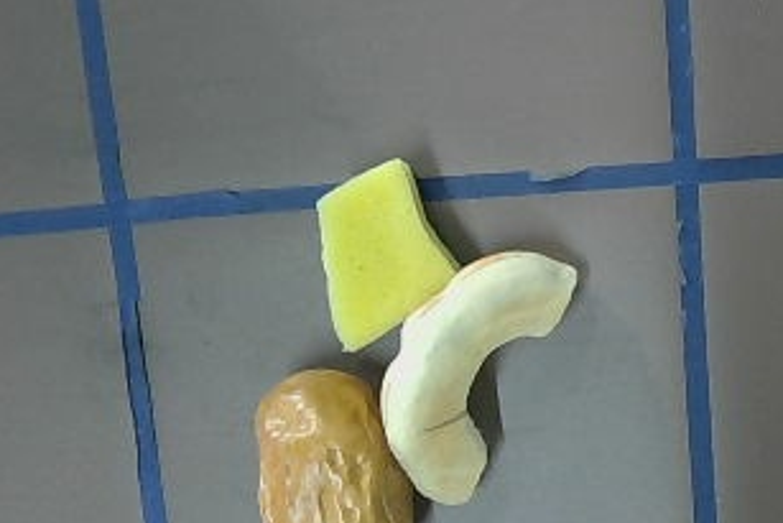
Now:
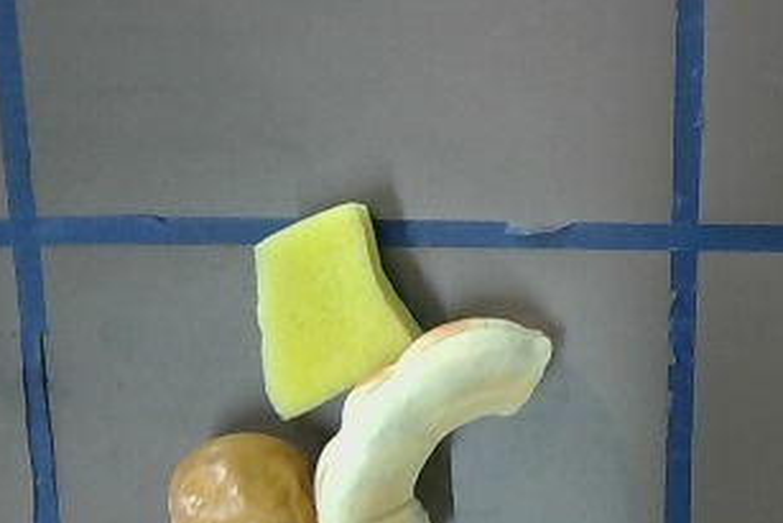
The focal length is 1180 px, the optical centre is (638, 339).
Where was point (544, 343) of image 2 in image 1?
[570, 271]
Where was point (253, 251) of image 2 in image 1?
[315, 210]
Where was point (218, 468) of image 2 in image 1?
[296, 396]
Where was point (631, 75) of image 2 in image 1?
[629, 35]
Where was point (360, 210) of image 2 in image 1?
[403, 166]
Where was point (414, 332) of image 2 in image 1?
[457, 267]
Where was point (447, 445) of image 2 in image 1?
[492, 366]
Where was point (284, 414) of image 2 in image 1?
[350, 347]
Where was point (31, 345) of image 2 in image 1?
[127, 311]
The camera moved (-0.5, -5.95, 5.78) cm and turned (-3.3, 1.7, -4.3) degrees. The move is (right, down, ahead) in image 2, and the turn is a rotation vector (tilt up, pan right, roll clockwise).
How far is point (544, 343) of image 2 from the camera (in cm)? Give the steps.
Same point in image 1: (570, 271)
Lens distortion: small
Corrected for the turn = (570, 271) rotated by (3.3, -1.7, 4.3) degrees = (542, 196)
Parallax in y = 196 − 343 = -147 px
Pixels from centre = 196 − 339 = -143 px
Depth = (focal length × move down − pixels from centre × move ahead) ÷ parallax = (1180 × (-5.95) − (-143) × 5.78) ÷ (-147) = (-7021 − (-826.54)) ÷ (-147) = -6194.46 ÷ (-147) = 42.1 cm
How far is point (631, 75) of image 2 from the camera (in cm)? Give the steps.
Same point in image 1: (629, 35)
Lens distortion: small
Corrected for the turn = (629, 35) rotated by (3.3, -1.7, 4.3) degrees = (619, -40)
Parallax in y = -40 − 75 = -115 px
Pixels from centre = -40 − 339 = -379 px
Depth = (focal length × move down − pixels from centre × move ahead) ÷ parallax = (1180 × (-5.95) − (-379) × 5.78) ÷ (-115) = (-7021 − (-2190.62)) ÷ (-115) = -4830.38 ÷ (-115) = 42.0 cm
